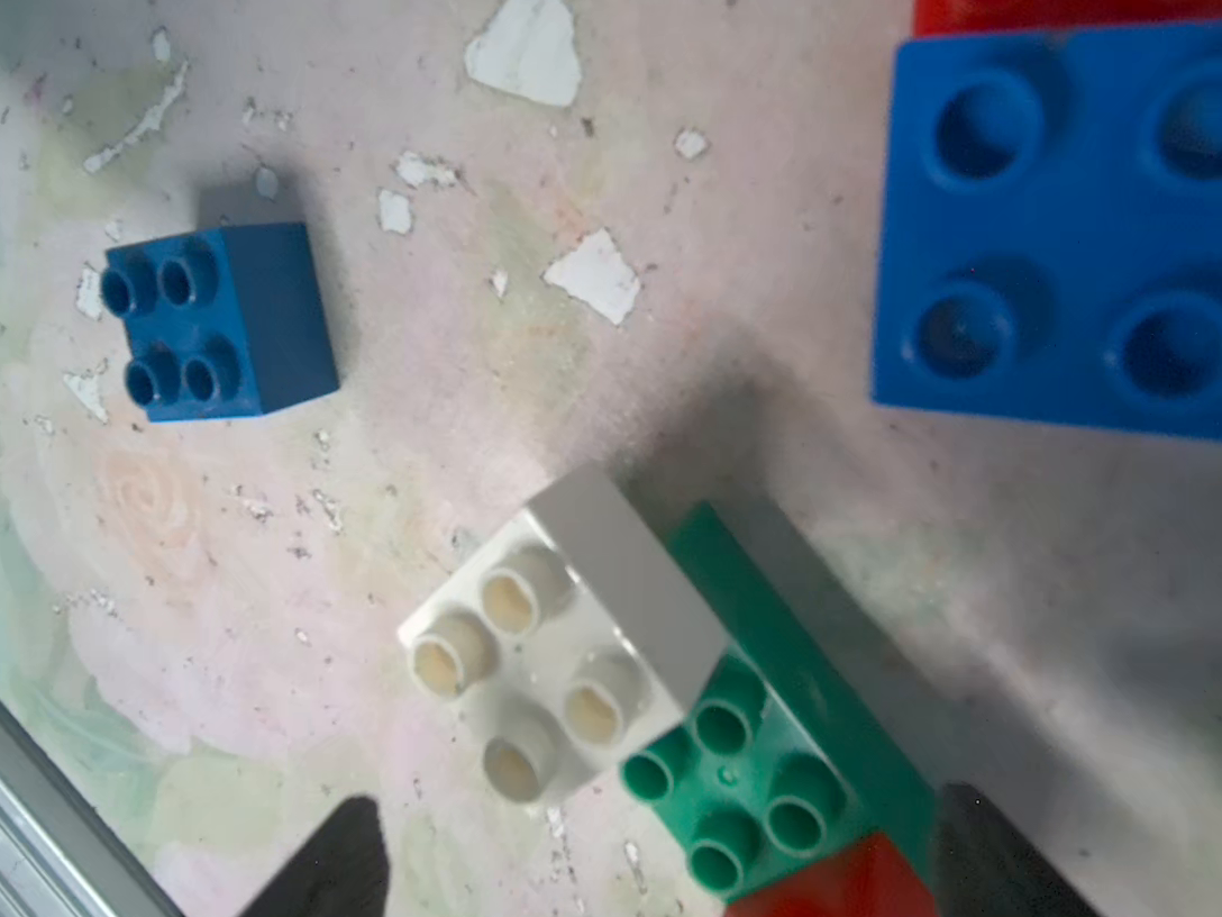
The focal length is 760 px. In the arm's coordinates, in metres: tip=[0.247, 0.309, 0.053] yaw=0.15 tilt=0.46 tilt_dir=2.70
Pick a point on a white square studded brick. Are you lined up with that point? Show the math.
White square studded brick: at (565, 639)
Where the gripper would land: (692, 726)
Offset right in the picture ≈ -0.015 m
Offset up in the picture ≈ 0.016 m
Picture right, in the arm's axes = (cos(yaw), sin(yaw)) = (cos(0.15), sin(0.15)) = (0.989, 0.149)
Picture up, in the arm's axes = (-sin(yaw), cos(yaw)) = (-0.149, 0.989)
Move = offset right × picture right + offset up × picture up = -0.015 × (0.989, 0.149) + 0.016 × (-0.149, 0.989) = (-0.017, 0.014) m
Target = tip + move = (0.247, 0.309) + (-0.017, 0.014) = (0.230, 0.323) m
Length of the move = √((-0.017)² + 0.014²) = 0.022 m
Lined up (within 0.02 m)? 0.022 ≥ 0.02, so no
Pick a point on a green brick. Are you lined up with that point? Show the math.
Green brick: at (782, 771)
Where the gripper would land: (692, 726)
Offset right in the picture ≈ 0.012 m
Offset up in the picture ≈ -0.006 m
Picture right, in the arm's axes = (cos(yaw), sin(yaw)) = (cos(0.15), sin(0.15)) = (0.989, 0.149)
Picture up, in the arm's axes = (-sin(yaw), cos(yaw)) = (-0.149, 0.989)
Move = offset right × picture right + offset up × picture up = 0.012 × (0.989, 0.149) + (-0.006) × (-0.149, 0.989) = (0.013, -0.004) m
Target = tip + move = (0.247, 0.309) + (0.013, -0.004) = (0.260, 0.305) m
Length of the move = √(0.013² + (-0.004)²) = 0.014 m
Lined up (within 0.02 m)? 0.014 < 0.02, so yes
